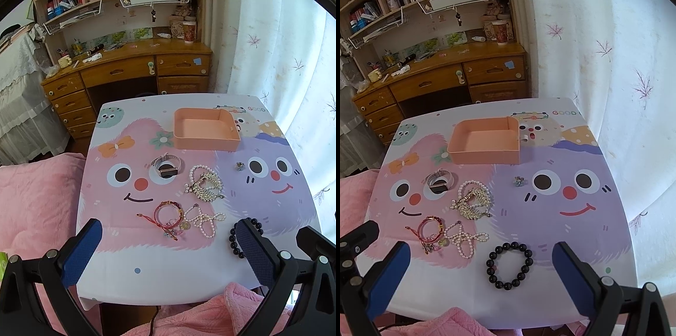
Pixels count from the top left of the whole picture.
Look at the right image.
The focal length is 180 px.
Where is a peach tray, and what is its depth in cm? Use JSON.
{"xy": [485, 155], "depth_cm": 41.8}
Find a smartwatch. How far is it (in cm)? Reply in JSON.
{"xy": [440, 182], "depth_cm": 44.5}
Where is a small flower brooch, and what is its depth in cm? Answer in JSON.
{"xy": [520, 181], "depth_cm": 39.0}
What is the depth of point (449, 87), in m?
0.931
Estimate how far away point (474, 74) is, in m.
0.858
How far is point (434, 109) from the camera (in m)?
1.412
